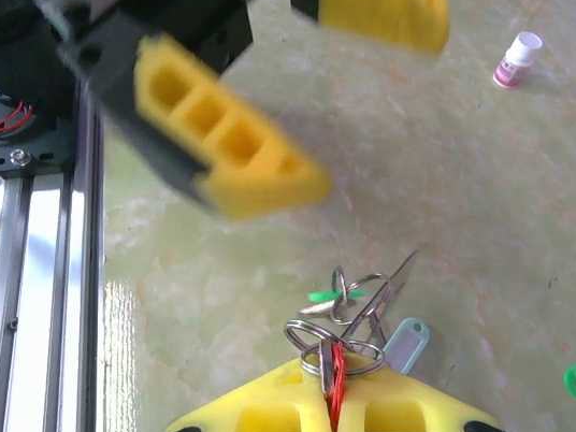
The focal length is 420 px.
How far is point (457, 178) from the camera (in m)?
0.373
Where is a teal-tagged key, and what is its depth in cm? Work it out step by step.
Position in the image: (406, 344)
Opposite edges: (392, 335), (420, 353)
Apparent size = √((420 − 392)² + (353 − 335)²) = 33 px
Physical size ≈ 2.3 cm
Distance from the camera = focal length × physical size ÷ apparent size = 420 × 2.3 ÷ 33 = 29.3 cm
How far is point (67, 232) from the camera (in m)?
0.312
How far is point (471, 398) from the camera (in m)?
0.280
